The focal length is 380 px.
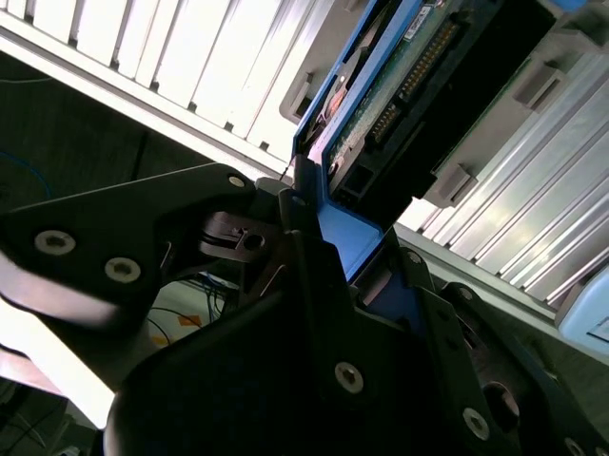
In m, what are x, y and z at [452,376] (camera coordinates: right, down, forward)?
(0.030, 0.031, 0.076)

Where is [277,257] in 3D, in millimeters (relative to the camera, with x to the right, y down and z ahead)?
(-7, 8, 99)

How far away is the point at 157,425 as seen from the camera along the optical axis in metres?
0.051

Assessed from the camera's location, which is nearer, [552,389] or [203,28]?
[552,389]

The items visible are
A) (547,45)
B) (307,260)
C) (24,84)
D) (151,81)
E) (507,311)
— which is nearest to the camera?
(307,260)

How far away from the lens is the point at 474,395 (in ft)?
0.246

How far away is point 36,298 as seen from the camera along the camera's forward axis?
0.064m

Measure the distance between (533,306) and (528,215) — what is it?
139 mm

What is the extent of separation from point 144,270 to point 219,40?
0.323 metres

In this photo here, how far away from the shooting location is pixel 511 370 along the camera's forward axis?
0.317 ft

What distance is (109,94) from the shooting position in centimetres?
36.5

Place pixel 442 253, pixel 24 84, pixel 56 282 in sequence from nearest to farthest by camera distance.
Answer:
pixel 56 282, pixel 442 253, pixel 24 84

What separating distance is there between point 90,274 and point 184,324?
5.006 ft

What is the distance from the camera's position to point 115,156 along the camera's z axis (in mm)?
1288

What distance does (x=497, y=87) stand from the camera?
0.340 feet

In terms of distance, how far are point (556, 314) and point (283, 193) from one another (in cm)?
47.9

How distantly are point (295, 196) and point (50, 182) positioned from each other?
155.0 cm

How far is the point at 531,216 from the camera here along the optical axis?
1.345 feet

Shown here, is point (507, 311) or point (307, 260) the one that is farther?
point (507, 311)

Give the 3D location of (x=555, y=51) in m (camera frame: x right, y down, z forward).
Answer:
(0.216, -0.149, 0.319)

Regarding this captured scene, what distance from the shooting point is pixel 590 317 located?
427mm

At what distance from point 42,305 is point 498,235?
0.447 m

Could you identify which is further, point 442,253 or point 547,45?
point 442,253
